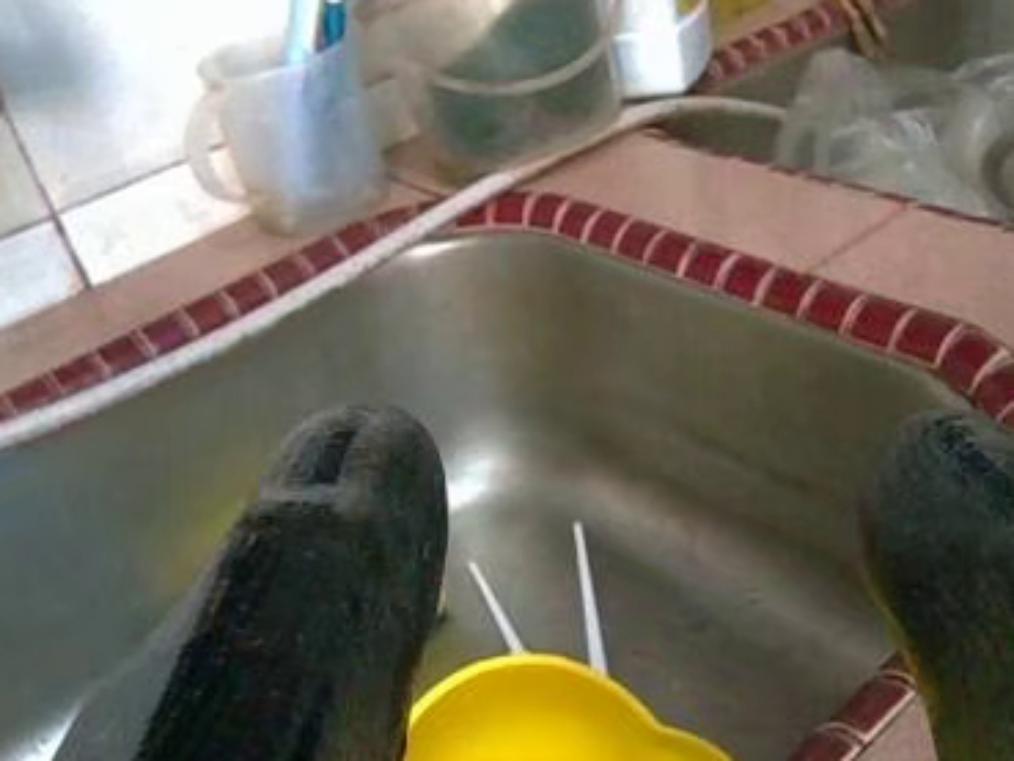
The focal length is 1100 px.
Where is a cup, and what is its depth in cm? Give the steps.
Position in the image: (287, 119)
Edge pixels: (257, 42), (302, 232)
Size in pixels = √((302 - 257)² + (232 - 42)²) = 195 px
Real size ≈ 9.0 cm
Distance = focal length · real size / size in pixels = 1100 · 9.0 / 195 = 50.8 cm
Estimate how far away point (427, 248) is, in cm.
50.4
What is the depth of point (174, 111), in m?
0.51
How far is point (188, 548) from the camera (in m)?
0.47
